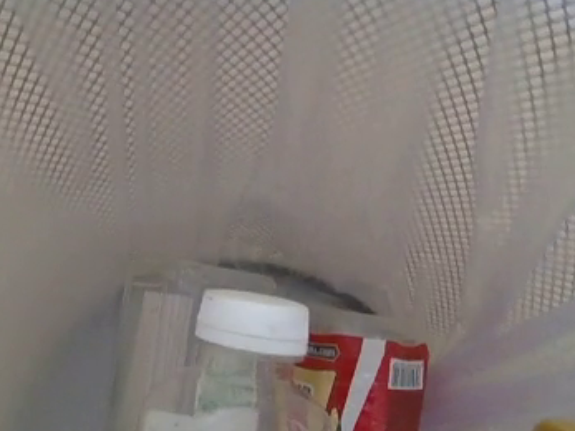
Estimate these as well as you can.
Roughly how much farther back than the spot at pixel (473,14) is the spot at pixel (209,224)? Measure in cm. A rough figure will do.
9
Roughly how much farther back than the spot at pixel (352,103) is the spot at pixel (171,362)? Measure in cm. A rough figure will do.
6
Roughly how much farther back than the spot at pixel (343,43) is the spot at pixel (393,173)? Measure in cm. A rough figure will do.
4
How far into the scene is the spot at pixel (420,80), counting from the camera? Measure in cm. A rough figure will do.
15
